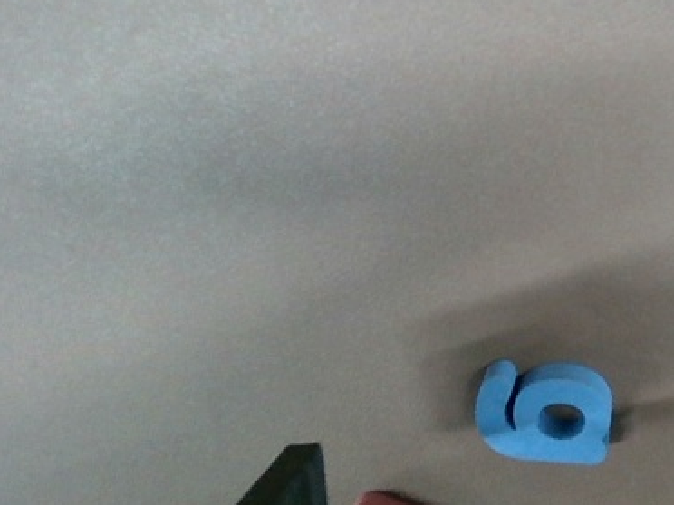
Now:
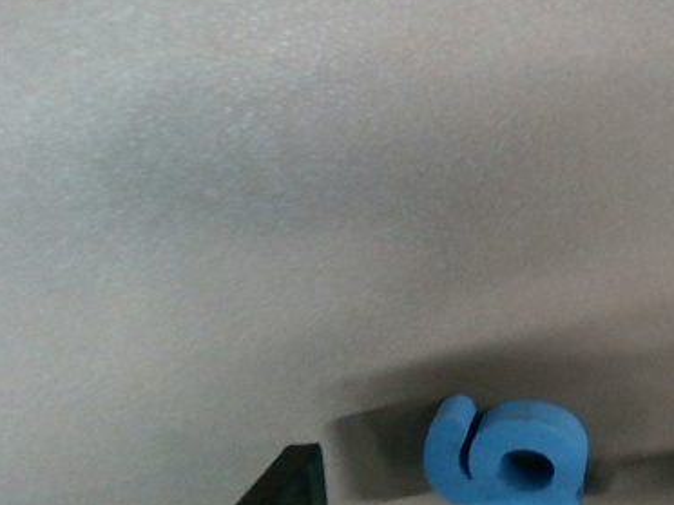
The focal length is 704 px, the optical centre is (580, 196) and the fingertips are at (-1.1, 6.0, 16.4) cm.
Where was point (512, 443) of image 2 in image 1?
[549, 398]
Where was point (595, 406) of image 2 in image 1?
[617, 363]
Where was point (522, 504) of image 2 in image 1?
[558, 449]
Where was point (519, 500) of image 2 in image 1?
[555, 446]
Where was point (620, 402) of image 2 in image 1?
[638, 359]
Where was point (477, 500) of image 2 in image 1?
[520, 447]
